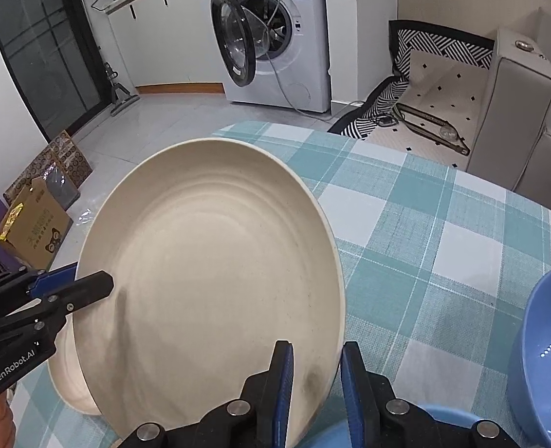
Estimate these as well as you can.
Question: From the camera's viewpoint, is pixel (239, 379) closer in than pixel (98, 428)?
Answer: yes

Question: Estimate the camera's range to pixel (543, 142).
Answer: 59.2 cm

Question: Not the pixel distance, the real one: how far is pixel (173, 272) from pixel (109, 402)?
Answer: 10.4 cm

